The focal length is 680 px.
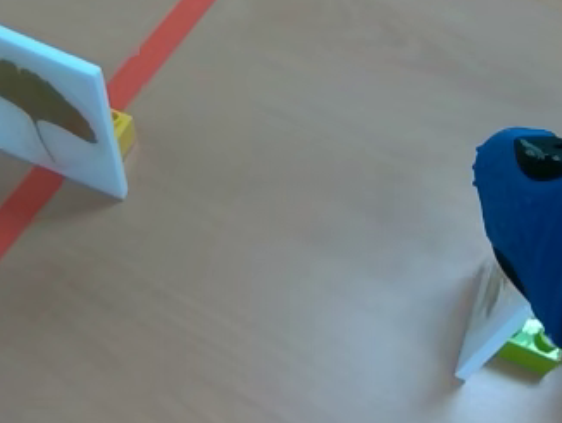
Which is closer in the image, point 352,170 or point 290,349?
point 290,349

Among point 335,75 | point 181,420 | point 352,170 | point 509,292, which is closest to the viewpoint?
point 509,292

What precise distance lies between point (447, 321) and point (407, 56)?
0.545 feet

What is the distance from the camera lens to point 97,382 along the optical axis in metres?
0.311

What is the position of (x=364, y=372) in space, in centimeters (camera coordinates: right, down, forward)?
(3.8, 7.3, 31.9)

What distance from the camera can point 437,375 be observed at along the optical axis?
319 mm

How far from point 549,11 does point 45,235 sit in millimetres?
338

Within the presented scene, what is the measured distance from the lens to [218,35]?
41.1cm

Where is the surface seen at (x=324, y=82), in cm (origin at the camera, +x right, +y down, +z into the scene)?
(2.6, -7.7, 39.6)

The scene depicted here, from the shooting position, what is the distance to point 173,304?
1.080ft

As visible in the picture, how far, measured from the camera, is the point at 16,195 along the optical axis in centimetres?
35.3

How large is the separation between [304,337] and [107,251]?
10.6 cm

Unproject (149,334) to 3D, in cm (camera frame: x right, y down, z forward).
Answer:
(-6.2, 5.7, 32.2)

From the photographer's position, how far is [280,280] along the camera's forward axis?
33.7cm

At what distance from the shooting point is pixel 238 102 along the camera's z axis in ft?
1.269

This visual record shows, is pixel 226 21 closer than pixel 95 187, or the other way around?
pixel 95 187

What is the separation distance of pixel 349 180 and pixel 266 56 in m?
0.098

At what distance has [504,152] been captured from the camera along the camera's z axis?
10.3cm

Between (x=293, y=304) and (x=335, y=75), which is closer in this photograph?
(x=293, y=304)

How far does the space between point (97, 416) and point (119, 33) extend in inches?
8.92

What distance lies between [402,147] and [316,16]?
10.9 cm

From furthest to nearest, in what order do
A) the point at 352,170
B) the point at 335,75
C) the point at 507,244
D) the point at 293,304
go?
the point at 335,75, the point at 352,170, the point at 293,304, the point at 507,244

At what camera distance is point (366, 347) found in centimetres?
32.4
